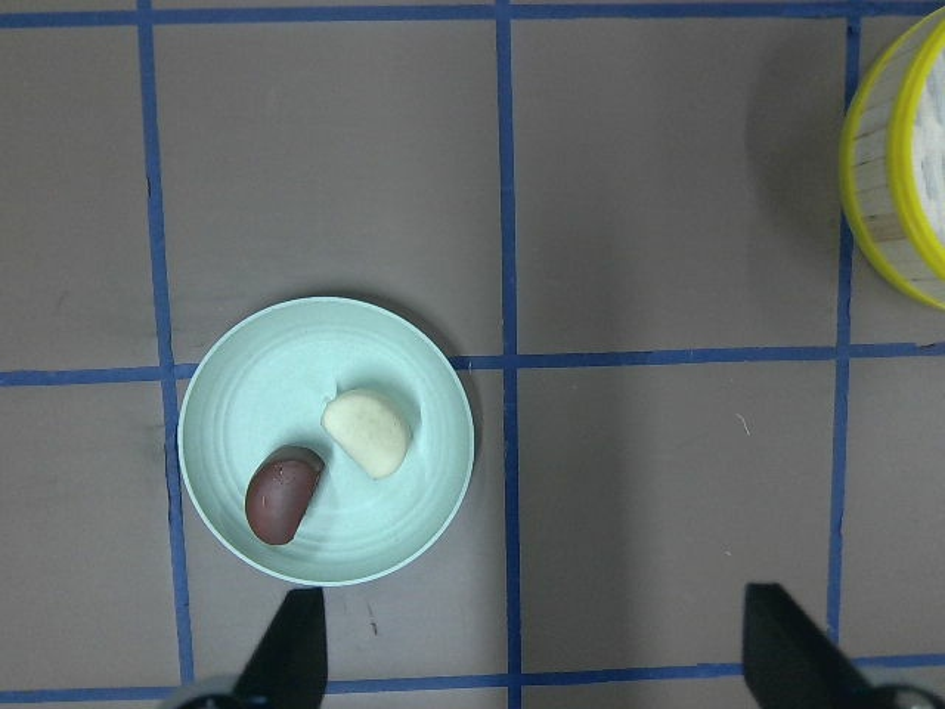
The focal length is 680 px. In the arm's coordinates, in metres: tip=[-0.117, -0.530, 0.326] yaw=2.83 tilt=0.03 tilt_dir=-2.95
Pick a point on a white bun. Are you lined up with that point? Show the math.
White bun: pixel (366, 432)
Where the gripper would land: (482, 394)
Gap right in the picture ~ -0.077 m
Gap up in the picture ~ -0.018 m
Picture right, in the arm's axes = (cos(yaw), sin(yaw)) = (cos(2.83), sin(2.83)) = (-0.952, 0.307)
Picture up, in the arm's axes = (-sin(yaw), cos(yaw)) = (-0.307, -0.952)
Move = gap right * picture right + gap up * picture up = -0.077 * (-0.952, 0.307) + (-0.018) * (-0.307, -0.952) = (0.079, -0.007) m
Goal = tip + move = (-0.117, -0.530) + (0.079, -0.007) = (-0.038, -0.537) m
Length of the move = sqrt(0.079**2 + (-0.007)**2) = 0.079 m
Lined up (within 0.02 m)? 0.079 >= 0.02, so no
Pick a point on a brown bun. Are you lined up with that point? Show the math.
Brown bun: pixel (282, 498)
Where the gripper would land: (482, 394)
Gap right in the picture ~ -0.133 m
Gap up in the picture ~ -0.062 m
Picture right, in the arm's axes = (cos(yaw), sin(yaw)) = (cos(2.83), sin(2.83)) = (-0.952, 0.307)
Picture up, in the arm's axes = (-sin(yaw), cos(yaw)) = (-0.307, -0.952)
Move = gap right * picture right + gap up * picture up = -0.133 * (-0.952, 0.307) + (-0.062) * (-0.307, -0.952) = (0.146, 0.018) m
Goal = tip + move = (-0.117, -0.530) + (0.146, 0.018) = (0.029, -0.512) m
Length of the move = sqrt(0.146**2 + 0.018**2) = 0.147 m
Lined up (within 0.02 m)? 0.147 >= 0.02, so no
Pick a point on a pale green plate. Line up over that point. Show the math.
Pale green plate: pixel (266, 401)
Where the gripper would land: (482, 394)
Gap right in the picture ~ -0.153 m
Gap up in the picture ~ -0.003 m
Picture right, in the arm's axes = (cos(yaw), sin(yaw)) = (cos(2.83), sin(2.83)) = (-0.952, 0.307)
Picture up, in the arm's axes = (-sin(yaw), cos(yaw)) = (-0.307, -0.952)
Move = gap right * picture right + gap up * picture up = -0.153 * (-0.952, 0.307) + (-0.003) * (-0.307, -0.952) = (0.147, -0.044) m
Goal = tip + move = (-0.117, -0.530) + (0.147, -0.044) = (0.030, -0.574) m
Length of the move = sqrt(0.147**2 + (-0.044)**2) = 0.153 m
Lined up before the move (within 0.02 m)? 0.153 >= 0.02, so no
